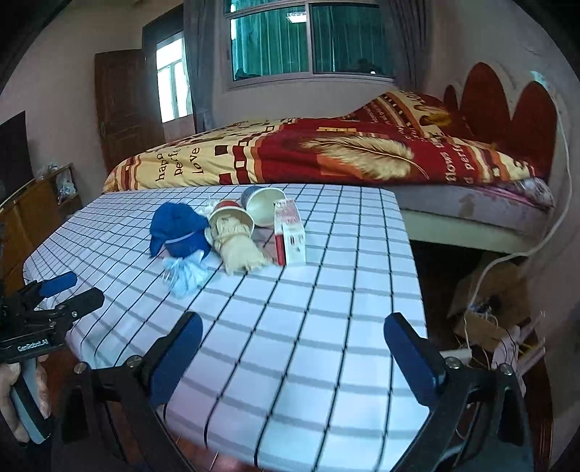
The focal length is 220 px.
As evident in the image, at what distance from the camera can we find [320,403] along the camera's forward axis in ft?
0.48

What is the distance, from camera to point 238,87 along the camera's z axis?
5.624 feet

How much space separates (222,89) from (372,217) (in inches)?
87.83

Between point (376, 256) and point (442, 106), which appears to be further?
point (442, 106)

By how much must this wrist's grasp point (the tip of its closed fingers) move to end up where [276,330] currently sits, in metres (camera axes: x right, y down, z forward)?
(-0.018, 0.044, 0.085)

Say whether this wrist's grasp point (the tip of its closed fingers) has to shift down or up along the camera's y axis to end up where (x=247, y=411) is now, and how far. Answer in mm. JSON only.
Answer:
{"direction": "down", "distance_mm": 95}

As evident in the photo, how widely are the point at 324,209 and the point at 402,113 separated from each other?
115.3 centimetres

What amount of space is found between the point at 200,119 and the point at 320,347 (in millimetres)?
2329

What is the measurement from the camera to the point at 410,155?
49.2 centimetres

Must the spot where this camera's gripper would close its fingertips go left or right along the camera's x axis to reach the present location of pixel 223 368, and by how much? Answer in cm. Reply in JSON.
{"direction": "left", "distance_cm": 6.6}

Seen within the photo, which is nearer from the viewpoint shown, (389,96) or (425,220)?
(425,220)

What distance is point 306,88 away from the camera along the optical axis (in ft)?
5.27

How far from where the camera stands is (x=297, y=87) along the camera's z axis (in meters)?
1.61

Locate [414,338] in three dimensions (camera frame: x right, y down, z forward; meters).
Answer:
(0.052, 0.038, 0.080)

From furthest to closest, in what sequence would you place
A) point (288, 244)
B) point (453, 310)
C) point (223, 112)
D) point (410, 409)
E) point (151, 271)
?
point (223, 112) → point (453, 310) → point (151, 271) → point (288, 244) → point (410, 409)

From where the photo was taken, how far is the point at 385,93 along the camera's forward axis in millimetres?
1291

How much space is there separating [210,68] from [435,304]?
102.14 inches

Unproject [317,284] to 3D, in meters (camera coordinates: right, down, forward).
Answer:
(0.030, 0.041, 0.263)

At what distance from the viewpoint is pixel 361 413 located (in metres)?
0.14

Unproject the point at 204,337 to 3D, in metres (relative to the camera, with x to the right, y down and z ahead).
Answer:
(-0.092, 0.092, 0.208)

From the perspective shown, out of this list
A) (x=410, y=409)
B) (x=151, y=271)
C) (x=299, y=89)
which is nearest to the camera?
(x=410, y=409)

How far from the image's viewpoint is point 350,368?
6.75 inches

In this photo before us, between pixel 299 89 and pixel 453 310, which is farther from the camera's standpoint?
pixel 299 89

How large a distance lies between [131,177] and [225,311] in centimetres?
85.9

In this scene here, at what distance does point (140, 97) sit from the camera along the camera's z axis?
5.501ft

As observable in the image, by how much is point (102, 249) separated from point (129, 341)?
31.8cm

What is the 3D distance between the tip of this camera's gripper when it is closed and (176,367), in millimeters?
75
